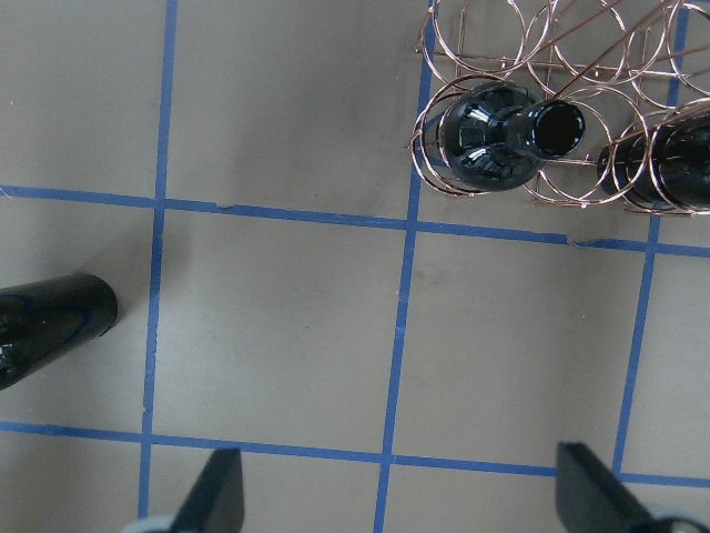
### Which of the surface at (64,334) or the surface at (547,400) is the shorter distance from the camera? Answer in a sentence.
Between the surface at (64,334) and the surface at (547,400), the lens is nearest to the surface at (64,334).

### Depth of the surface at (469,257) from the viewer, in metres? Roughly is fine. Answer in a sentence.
Measured from the camera, the surface at (469,257) is 0.51 m away.

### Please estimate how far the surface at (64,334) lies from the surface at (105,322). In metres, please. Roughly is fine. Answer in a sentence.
The actual distance between the surface at (64,334) and the surface at (105,322) is close to 0.07 m.

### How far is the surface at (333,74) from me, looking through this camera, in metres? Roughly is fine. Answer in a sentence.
Along the camera's viewing axis, the surface at (333,74) is 0.48 m out.

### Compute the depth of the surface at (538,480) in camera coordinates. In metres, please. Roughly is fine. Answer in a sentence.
The scene depth at the surface at (538,480) is 0.53 m.

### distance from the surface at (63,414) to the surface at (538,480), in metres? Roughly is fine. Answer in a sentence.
The surface at (63,414) and the surface at (538,480) sit about 0.49 m from each other.

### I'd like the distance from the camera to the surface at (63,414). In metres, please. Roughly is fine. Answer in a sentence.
The distance from the camera to the surface at (63,414) is 0.52 m.

